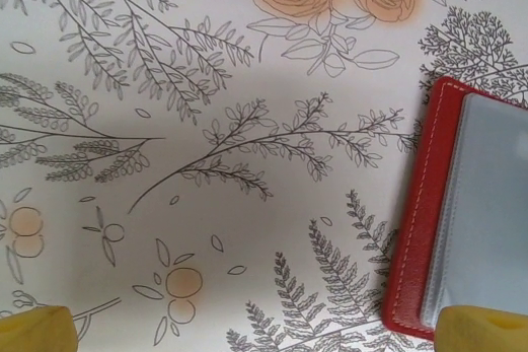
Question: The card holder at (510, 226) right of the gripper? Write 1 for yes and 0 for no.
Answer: 1

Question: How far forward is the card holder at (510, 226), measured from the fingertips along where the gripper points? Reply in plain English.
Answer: Projected onto the approach axis, the distance from the fingertips to the card holder at (510, 226) comes to 68 mm.

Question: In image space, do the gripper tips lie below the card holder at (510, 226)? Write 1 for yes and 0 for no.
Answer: 1.

